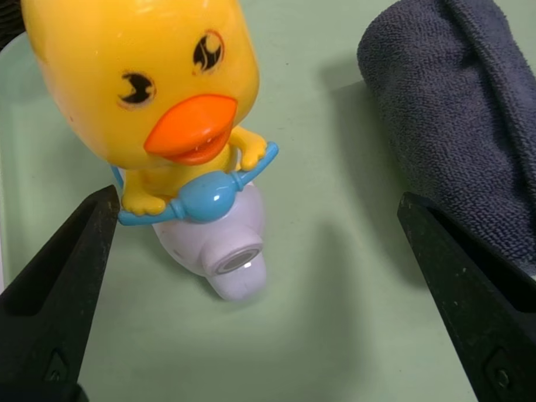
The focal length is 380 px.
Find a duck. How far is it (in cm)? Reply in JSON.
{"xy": [147, 62], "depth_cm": 7.3}
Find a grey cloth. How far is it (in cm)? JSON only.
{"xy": [492, 160], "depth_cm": 12.2}
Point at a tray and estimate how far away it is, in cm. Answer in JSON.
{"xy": [334, 346], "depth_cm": 14.7}
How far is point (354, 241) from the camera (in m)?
0.16
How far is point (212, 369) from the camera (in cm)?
14.7
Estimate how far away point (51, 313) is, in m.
0.07
